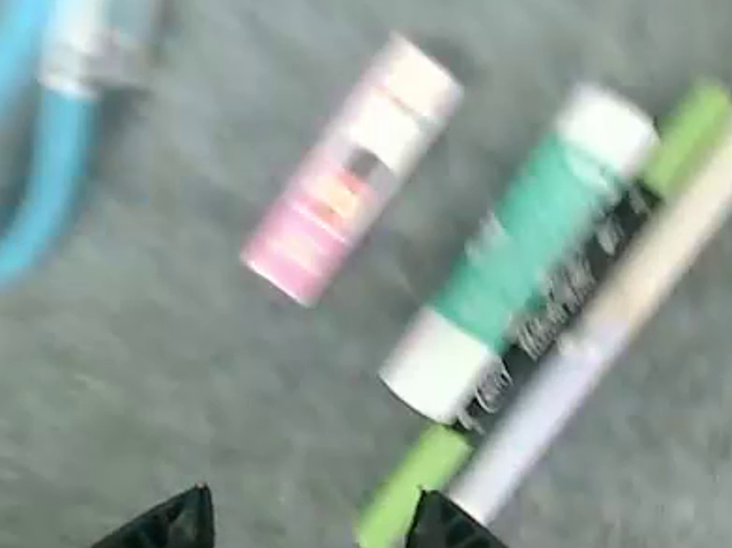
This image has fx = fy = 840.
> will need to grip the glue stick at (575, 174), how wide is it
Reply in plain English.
0.8 in
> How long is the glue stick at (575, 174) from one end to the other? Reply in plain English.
It comes to about 3.2 in.
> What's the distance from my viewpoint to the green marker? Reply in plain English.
Looks like 7.7 in.
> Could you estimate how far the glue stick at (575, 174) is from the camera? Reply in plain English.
7.3 in.
